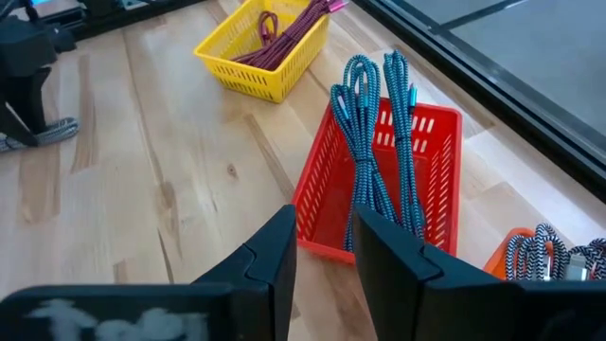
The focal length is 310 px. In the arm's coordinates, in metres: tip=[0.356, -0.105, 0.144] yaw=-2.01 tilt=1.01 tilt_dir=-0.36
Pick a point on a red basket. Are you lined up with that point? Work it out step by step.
Red basket: pixel (438, 175)
Going straight down, the gripper lands at: (341, 313)
Error right in the picture ≈ 0.088 m
Error up in the picture ≈ 0.099 m
Picture right, in the arm's axes = (cos(yaw), sin(yaw)) = (cos(-2.01), sin(-2.01)) = (-0.425, -0.905)
Picture up, in the arm's axes = (-sin(yaw), cos(yaw)) = (0.905, -0.425)
Move = error right × picture right + error up × picture up = 0.088 × (-0.425, -0.905) + 0.099 × (0.905, -0.425) = (0.052, -0.122) m
Goal = tip + move = (0.356, -0.105) + (0.052, -0.122) = (0.408, -0.227) m
Length of the move = √(0.052² + (-0.122)²) = 0.133 m
Lined up (within 0.02 m)? 0.133 ≥ 0.02, so no
